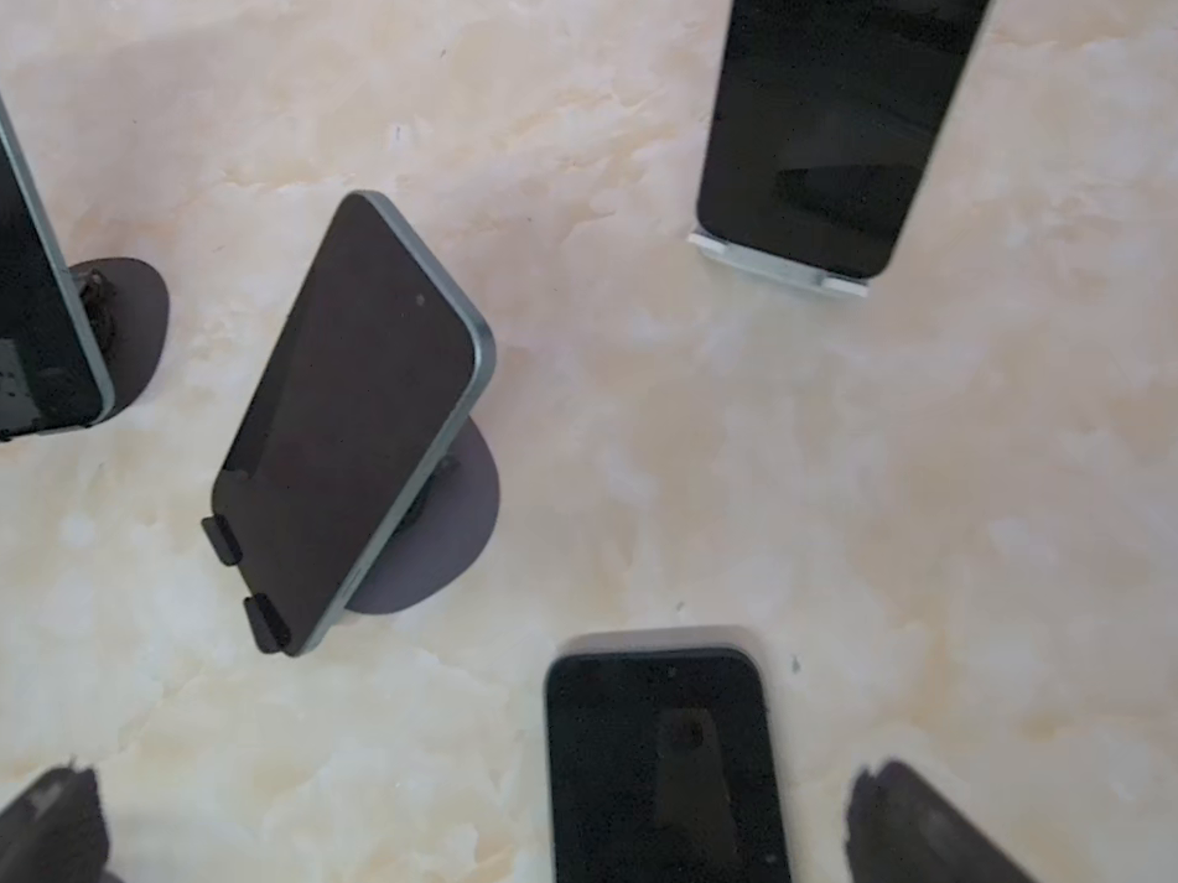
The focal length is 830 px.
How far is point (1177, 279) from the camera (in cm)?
29.4
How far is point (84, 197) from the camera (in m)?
0.430
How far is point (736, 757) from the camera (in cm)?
25.6
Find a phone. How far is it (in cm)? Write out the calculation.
Position in the image: (676, 855)
Opposite edges: (555, 872), (788, 860)
Apparent span = sqrt((788 - 555)^2 + (872 - 860)^2) = 233 px
True span ≈ 6.9 cm
Depth = focal length * true span / apparent span = 830 * 6.9 / 233 = 24.6 cm
